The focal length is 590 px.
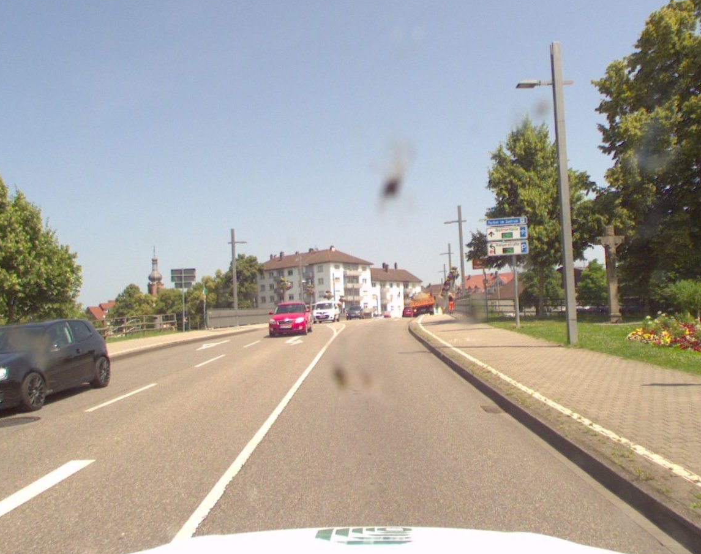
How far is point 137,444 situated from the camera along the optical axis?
672 centimetres

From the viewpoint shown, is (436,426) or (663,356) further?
(663,356)

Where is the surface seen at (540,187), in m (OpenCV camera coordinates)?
(8.64, -3.95, 27.07)

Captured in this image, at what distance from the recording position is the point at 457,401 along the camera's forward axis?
30.0ft

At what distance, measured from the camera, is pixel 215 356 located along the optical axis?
18.0 metres

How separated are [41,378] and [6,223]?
14.8m

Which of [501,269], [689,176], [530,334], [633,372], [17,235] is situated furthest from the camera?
[501,269]

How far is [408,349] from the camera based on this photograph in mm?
17855

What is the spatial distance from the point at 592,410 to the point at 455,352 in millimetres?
7858

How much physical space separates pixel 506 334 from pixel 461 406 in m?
11.0

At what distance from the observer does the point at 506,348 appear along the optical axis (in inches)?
597

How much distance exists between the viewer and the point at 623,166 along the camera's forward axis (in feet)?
83.4

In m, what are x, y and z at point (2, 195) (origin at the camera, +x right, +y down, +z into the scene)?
(-13.58, -3.10, 23.45)

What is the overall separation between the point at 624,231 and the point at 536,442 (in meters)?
21.8

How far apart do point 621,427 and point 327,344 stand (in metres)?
14.7

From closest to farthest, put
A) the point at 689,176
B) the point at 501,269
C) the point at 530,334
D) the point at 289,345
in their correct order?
the point at 530,334, the point at 289,345, the point at 689,176, the point at 501,269

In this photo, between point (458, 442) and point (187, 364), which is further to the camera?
point (187, 364)

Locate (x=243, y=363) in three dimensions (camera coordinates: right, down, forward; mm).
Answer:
(-2750, 2227, 15311)

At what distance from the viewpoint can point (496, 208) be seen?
28.6m

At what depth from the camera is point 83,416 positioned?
8.74 m

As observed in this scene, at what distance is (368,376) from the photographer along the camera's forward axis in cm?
1196

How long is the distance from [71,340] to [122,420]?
3996 mm

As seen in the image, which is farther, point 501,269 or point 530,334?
point 501,269
